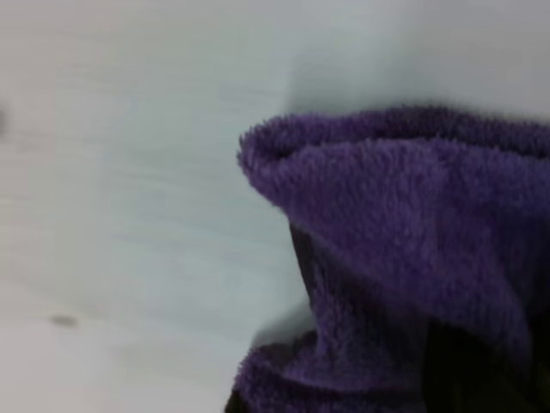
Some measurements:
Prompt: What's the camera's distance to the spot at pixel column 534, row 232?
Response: 10.9cm.

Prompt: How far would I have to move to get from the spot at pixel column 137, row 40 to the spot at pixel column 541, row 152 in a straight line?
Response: 10.1cm.

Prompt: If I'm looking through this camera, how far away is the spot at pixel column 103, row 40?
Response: 13.9cm.

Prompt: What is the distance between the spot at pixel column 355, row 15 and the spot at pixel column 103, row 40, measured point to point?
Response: 6.6cm.

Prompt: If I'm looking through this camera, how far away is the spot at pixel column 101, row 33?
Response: 13.9cm.

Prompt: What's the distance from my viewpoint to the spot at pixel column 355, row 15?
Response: 12.2cm.

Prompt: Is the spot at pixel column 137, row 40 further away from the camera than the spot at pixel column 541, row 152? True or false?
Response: True.

